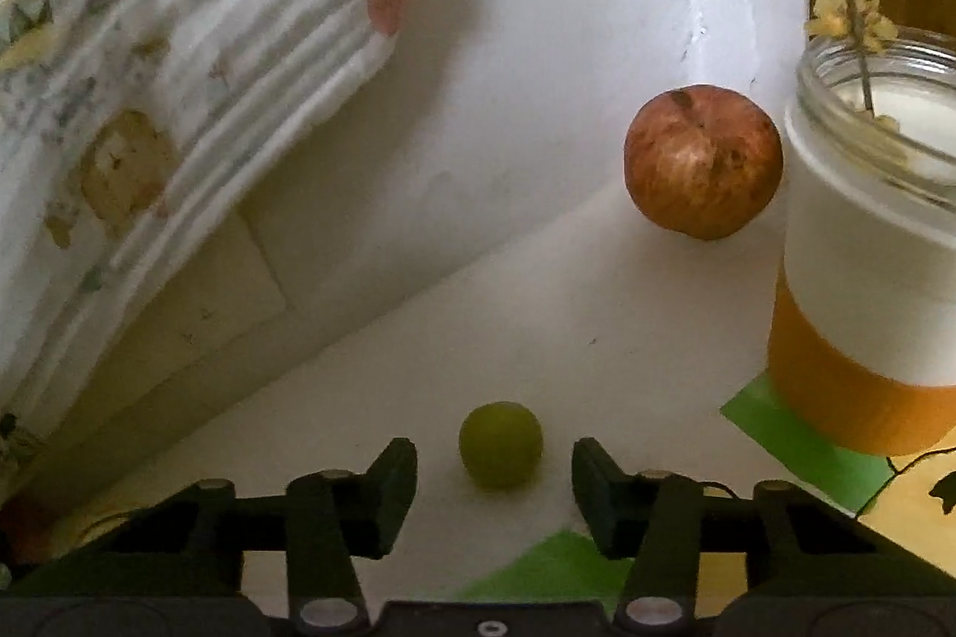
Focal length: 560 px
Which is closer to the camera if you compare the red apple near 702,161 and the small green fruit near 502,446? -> I'd say the small green fruit.
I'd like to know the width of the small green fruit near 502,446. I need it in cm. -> Best guess: 2.6 cm.
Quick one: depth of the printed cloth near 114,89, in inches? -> Maybe 4.3 in.
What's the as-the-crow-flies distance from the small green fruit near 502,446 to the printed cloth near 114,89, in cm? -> roughly 14.7 cm
